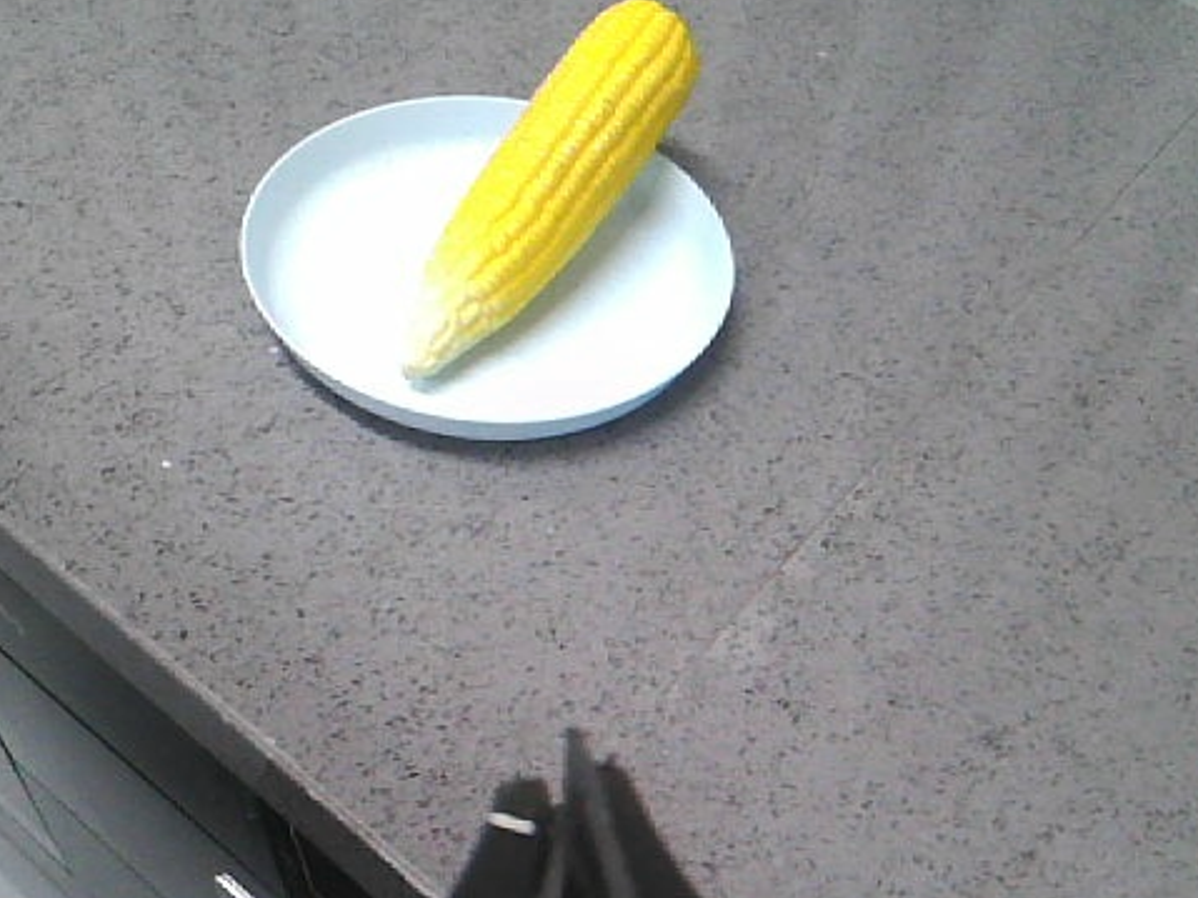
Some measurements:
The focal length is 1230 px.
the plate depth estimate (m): 0.490
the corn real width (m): 0.046
